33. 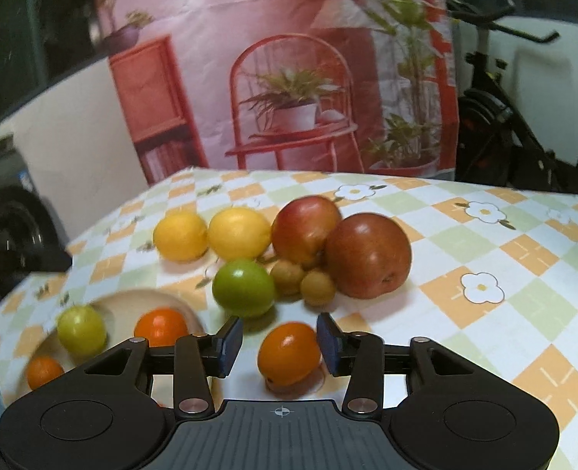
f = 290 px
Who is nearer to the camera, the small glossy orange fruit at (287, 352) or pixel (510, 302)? the small glossy orange fruit at (287, 352)
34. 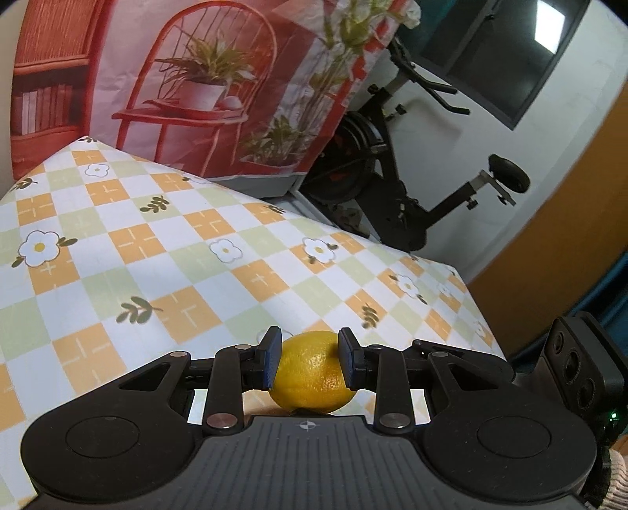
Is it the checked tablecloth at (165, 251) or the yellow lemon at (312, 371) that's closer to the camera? the yellow lemon
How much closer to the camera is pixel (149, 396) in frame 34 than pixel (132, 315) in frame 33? 0.16 metres
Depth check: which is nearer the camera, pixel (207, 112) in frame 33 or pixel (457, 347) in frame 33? pixel (457, 347) in frame 33
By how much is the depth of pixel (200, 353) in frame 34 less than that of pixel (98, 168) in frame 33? 0.77 metres
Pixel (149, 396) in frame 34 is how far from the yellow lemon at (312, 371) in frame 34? approximately 0.10 metres
